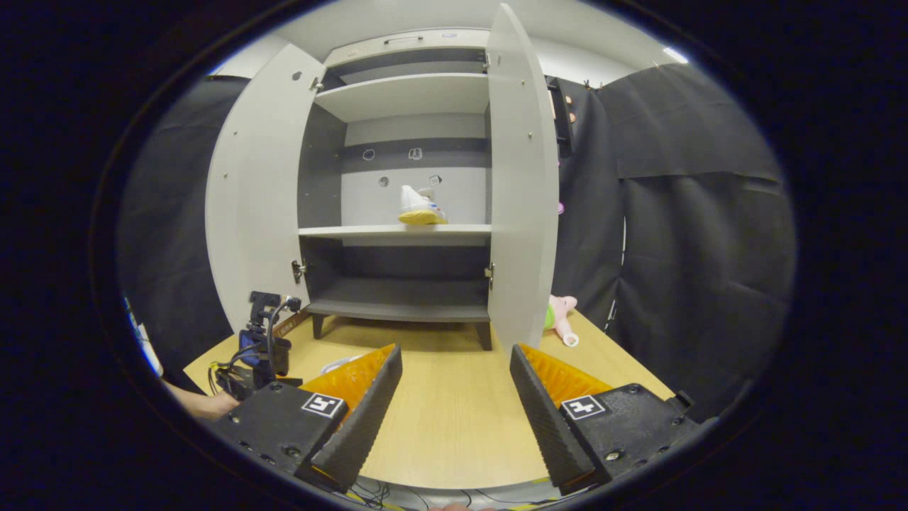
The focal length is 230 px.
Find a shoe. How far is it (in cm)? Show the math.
Pixel: (420, 208)
Endpoints: (400, 204), (439, 208)
Apparent span = sqrt((439 - 400)^2 + (208 - 204)^2) = 39 px
True span ≈ 7.3 cm
Depth = focal length * true span / apparent span = 230 * 7.3 / 39 = 43.1 cm
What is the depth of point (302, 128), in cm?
37.8
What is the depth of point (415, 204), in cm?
39.3
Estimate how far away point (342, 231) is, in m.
0.450
